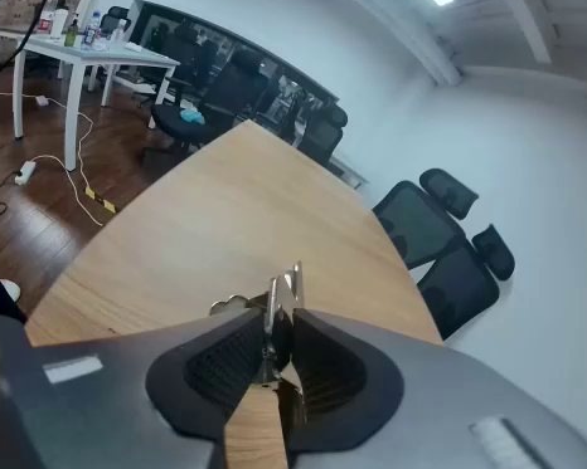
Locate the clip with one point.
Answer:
(286,288)

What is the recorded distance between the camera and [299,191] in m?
0.45

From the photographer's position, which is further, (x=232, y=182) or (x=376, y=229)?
(x=376, y=229)

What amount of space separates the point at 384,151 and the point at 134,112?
2.39m

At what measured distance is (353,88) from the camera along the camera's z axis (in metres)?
1.71

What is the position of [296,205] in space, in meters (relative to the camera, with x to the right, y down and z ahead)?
(0.007, -0.059, 0.386)

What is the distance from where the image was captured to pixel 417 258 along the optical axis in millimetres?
708

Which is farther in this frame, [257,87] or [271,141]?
[257,87]

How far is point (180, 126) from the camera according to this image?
2.762 feet

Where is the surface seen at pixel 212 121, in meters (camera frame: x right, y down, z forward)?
(-0.501, -0.707, 1.009)

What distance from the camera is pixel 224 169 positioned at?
12.19 inches

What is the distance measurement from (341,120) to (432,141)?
29.61 inches

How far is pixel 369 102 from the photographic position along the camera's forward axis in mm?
1758

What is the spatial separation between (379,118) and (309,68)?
0.95 metres

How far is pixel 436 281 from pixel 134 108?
8.494 feet

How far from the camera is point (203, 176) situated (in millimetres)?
257

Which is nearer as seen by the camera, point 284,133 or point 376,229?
point 376,229

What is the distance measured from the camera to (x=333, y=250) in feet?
1.16
